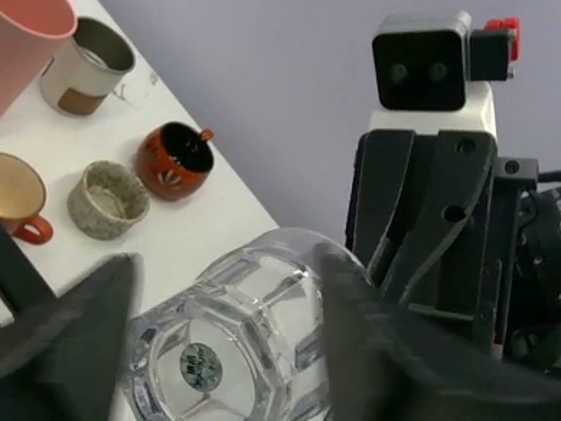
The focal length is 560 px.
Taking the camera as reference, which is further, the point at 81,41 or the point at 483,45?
the point at 81,41

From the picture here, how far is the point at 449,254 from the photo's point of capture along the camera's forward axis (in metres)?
0.227

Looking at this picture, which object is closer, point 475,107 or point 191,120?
point 475,107

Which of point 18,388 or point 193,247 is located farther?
point 193,247

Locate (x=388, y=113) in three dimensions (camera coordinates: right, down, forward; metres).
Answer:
(0.051, -0.046, 0.268)

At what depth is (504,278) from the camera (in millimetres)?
231

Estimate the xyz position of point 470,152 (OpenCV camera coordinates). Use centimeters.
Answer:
(7.7, -2.4, 23.2)

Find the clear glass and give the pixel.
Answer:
(231,361)

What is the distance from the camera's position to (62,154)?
1.841 feet

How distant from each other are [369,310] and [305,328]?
5.3 cm

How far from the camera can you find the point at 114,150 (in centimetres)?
62.1

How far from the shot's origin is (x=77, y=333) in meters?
0.107

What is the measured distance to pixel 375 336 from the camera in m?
0.089

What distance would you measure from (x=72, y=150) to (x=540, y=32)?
517 millimetres

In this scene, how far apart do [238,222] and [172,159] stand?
0.496ft

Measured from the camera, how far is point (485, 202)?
0.754ft

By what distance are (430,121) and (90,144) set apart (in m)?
0.439

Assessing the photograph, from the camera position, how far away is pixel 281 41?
73.6 cm
